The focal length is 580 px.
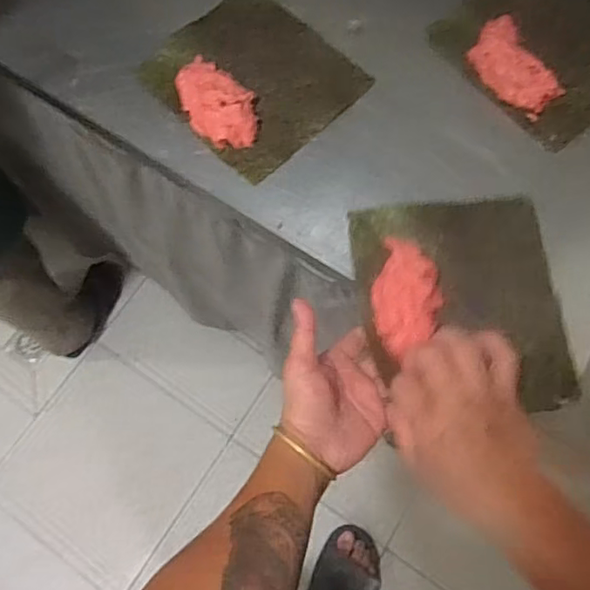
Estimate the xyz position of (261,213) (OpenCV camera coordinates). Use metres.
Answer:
(-0.034, -0.083, 0.581)

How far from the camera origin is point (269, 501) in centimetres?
43.6

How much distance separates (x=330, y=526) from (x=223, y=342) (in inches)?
17.85

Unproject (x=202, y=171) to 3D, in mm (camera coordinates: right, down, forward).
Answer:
(-95, -127, 586)

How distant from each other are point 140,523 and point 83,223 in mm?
652

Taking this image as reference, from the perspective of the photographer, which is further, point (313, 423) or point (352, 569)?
point (352, 569)

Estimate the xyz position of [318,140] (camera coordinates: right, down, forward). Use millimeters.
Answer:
(24, -162, 601)

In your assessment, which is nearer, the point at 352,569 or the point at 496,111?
the point at 496,111

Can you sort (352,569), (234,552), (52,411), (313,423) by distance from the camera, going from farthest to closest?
(52,411) → (352,569) → (313,423) → (234,552)

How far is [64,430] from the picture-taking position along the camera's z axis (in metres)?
1.29

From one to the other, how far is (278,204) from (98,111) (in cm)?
21.9

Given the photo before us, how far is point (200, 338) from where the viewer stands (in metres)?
1.33

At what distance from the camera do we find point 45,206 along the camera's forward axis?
117.0 cm

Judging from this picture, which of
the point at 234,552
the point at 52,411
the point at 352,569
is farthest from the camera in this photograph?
the point at 52,411

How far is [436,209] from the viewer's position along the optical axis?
574mm

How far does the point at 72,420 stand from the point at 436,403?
1.07 m

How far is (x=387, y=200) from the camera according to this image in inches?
23.11

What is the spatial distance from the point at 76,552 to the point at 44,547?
0.333 feet

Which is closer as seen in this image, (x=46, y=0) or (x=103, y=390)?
(x=46, y=0)

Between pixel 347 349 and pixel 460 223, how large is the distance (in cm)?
16.7

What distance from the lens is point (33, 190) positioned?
112.1 cm

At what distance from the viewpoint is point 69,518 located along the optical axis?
124.1cm

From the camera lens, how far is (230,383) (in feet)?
4.30
